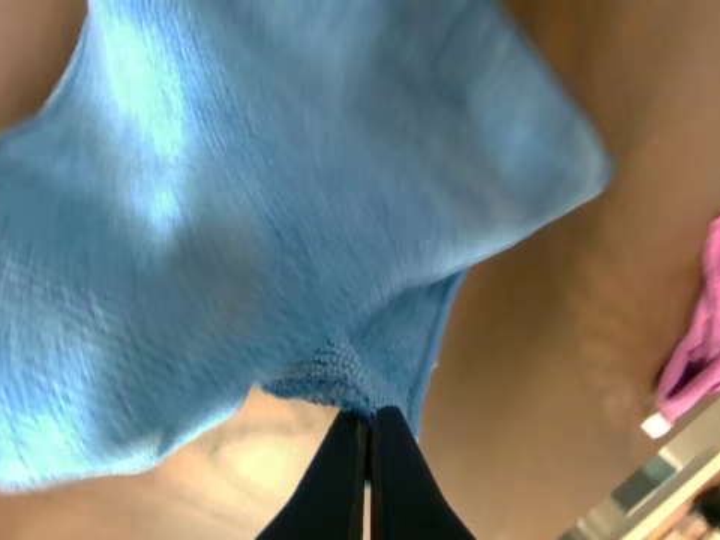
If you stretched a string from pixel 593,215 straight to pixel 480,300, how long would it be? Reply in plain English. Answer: The segment joining pixel 593,215 and pixel 480,300 has a length of 8.8 cm.
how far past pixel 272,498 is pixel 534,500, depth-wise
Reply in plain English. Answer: The range offset of pixel 534,500 beyond pixel 272,498 is 21.8 cm.
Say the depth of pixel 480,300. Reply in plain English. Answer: From where the picture was taken, pixel 480,300 is about 29.0 cm away.
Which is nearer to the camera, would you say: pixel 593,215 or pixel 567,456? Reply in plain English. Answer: Weighing pixel 593,215 against pixel 567,456 for camera distance, the nearer is pixel 593,215.
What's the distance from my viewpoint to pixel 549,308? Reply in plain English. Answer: The z-distance from the camera to pixel 549,308 is 32.9 cm.
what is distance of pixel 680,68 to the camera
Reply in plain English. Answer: Pixel 680,68 sits 26.2 cm from the camera.
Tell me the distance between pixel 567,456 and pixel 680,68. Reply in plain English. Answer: A string stretched from pixel 567,456 to pixel 680,68 would measure 38.1 cm.
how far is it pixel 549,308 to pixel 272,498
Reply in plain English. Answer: Straight-line distance, pixel 549,308 to pixel 272,498: 21.8 cm.
